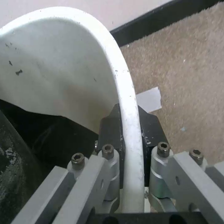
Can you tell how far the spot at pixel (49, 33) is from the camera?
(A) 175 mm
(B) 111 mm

A

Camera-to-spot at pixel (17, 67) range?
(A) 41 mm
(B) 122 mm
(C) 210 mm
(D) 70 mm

C

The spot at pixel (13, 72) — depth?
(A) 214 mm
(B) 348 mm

A

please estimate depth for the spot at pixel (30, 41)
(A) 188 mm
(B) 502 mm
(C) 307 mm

A

